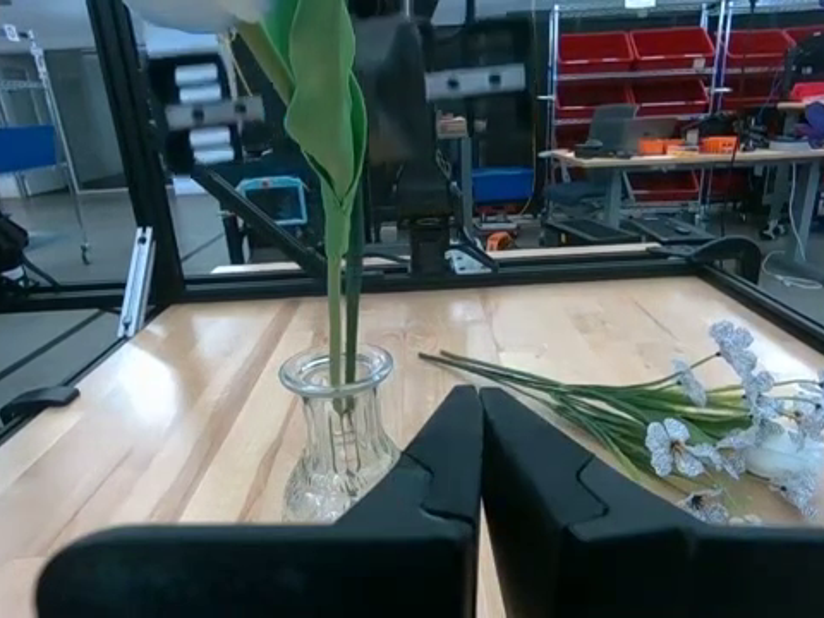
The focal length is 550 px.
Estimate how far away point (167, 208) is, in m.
0.72
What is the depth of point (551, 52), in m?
3.49
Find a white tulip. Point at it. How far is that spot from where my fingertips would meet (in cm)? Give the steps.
Where the fingertips would meet: at (478, 404), depth ≈ 10.9 cm
White tulip: at (776, 457), depth ≈ 34.2 cm
Ahead = object depth - fingertip depth = 34.2 - 10.9 = 23.3 cm
Right of the fingertips ≈ 20.9 cm
Down from the fingertips ≈ 7.3 cm
Distance = √(ahead² + right² + down²) = √(23.3² + 20.9² + 7.3²) = 32.1 cm
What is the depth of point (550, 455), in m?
0.07
